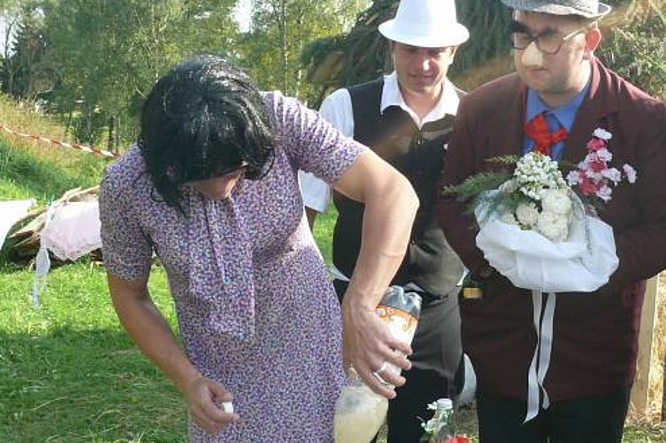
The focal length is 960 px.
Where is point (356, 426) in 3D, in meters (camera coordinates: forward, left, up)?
(1.91, -0.05, -0.41)

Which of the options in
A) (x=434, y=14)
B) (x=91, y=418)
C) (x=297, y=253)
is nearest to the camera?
(x=297, y=253)

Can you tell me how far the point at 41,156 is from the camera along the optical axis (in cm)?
1466

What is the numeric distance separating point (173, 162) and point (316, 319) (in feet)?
1.92

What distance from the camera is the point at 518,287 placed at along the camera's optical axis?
8.71 ft

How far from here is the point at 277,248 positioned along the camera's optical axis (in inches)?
90.2

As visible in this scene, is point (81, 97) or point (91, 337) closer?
point (91, 337)

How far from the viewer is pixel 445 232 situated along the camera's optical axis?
280 centimetres

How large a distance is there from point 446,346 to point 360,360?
1.47 m

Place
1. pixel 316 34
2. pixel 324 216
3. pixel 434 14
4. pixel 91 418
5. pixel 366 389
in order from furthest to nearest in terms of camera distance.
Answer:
pixel 316 34 > pixel 324 216 > pixel 91 418 > pixel 434 14 > pixel 366 389

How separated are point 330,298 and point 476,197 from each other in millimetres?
511

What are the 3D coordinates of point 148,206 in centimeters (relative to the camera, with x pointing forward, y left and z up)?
(217, 41, 3)

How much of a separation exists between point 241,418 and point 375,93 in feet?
4.89

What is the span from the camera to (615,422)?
2.64 meters

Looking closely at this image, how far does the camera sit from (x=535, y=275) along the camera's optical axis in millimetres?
2447

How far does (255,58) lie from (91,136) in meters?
6.97

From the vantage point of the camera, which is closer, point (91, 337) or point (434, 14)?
point (434, 14)

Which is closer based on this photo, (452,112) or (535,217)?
(535,217)

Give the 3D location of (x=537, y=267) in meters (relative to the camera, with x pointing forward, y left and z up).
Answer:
(2.44, -0.53, -0.12)

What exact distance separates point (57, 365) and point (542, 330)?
4.69m

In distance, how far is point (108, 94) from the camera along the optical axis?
30011 millimetres

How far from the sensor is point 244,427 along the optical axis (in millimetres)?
2239

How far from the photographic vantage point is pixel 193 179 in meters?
1.96
